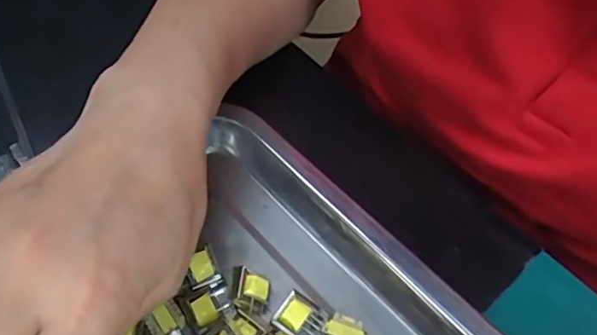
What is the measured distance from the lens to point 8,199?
16.8cm

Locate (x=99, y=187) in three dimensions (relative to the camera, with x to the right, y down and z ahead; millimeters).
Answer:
(-69, 7, 173)

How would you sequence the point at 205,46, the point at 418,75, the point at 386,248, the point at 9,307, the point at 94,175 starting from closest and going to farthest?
the point at 9,307 → the point at 94,175 → the point at 205,46 → the point at 386,248 → the point at 418,75

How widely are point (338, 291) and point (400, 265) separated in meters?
0.034

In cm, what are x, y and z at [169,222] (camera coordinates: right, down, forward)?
(-4.6, 2.0, 18.1)

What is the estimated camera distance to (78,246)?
15.5cm

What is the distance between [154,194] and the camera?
181mm

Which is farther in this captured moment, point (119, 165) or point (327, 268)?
point (327, 268)

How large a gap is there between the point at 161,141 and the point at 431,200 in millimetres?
232

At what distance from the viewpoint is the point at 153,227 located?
0.174 metres

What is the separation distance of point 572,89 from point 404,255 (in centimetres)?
10.9

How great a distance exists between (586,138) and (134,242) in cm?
21.0

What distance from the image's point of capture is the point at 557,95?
0.257 m

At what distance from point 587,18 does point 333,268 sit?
16.0 cm

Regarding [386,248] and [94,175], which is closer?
[94,175]

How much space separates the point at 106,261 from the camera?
0.513ft

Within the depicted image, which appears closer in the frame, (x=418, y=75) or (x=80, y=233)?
(x=80, y=233)

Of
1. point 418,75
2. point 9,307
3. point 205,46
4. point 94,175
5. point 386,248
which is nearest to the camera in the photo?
point 9,307

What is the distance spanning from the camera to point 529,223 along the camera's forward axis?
1.100 ft

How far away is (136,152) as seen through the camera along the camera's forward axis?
186mm

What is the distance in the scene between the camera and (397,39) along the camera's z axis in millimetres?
290

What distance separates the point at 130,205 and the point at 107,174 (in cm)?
1.6

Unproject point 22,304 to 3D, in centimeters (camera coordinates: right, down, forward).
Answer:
(-8.3, 4.1, 14.8)
